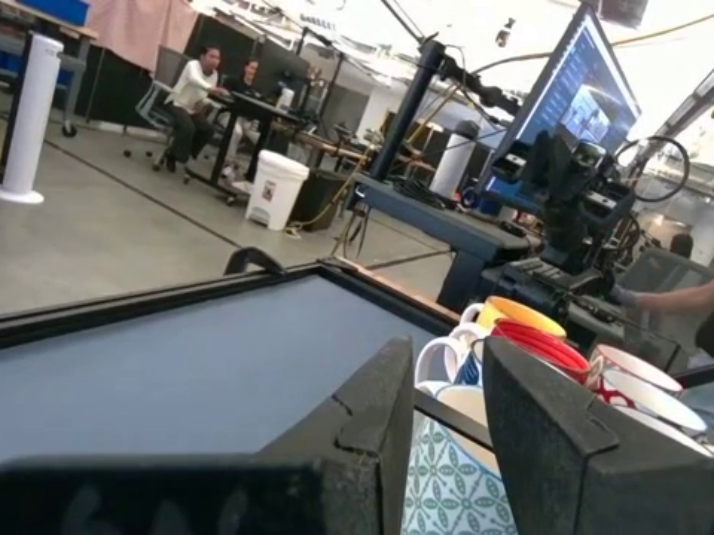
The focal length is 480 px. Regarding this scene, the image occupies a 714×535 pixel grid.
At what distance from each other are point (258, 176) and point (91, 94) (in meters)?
1.78

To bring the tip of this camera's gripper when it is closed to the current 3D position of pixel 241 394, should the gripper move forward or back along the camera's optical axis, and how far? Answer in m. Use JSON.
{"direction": "forward", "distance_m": 0.338}

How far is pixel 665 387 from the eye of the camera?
1.344 feet

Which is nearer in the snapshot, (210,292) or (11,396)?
(11,396)

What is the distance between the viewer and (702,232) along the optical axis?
390.9 centimetres

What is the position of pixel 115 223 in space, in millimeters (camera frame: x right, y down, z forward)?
(-1319, -241, 2784)

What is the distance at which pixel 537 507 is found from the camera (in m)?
0.07

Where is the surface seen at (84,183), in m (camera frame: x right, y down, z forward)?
(-1.732, -0.537, 3.252)

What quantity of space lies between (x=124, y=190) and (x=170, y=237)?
2.529 ft

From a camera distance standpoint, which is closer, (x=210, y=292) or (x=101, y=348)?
(x=101, y=348)

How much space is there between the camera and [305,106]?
3919mm

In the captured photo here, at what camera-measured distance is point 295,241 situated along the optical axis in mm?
3722

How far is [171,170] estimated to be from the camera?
433.9 centimetres

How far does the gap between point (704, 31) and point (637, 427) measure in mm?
3944

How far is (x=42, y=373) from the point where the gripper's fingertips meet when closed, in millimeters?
386

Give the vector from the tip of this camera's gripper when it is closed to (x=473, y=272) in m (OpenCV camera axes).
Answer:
(0.260, -0.008, 1.028)

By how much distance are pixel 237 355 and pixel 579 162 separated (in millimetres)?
443

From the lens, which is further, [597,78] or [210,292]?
[597,78]

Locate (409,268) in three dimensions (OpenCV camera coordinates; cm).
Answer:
(40.5, 0.6, 362.1)

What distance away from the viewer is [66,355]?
1.363ft

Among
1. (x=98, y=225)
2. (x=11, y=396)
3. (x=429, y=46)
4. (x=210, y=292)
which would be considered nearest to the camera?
(x=11, y=396)

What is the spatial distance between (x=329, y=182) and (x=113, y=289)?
7.098 feet

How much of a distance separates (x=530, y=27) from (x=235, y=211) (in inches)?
113.53

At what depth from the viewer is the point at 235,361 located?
0.49 metres

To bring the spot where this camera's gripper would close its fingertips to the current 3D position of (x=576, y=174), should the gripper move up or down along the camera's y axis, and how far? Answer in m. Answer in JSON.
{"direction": "up", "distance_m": 0.131}

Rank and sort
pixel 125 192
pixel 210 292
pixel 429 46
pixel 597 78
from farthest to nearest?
pixel 125 192 → pixel 429 46 → pixel 597 78 → pixel 210 292

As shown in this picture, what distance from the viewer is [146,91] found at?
455.3cm
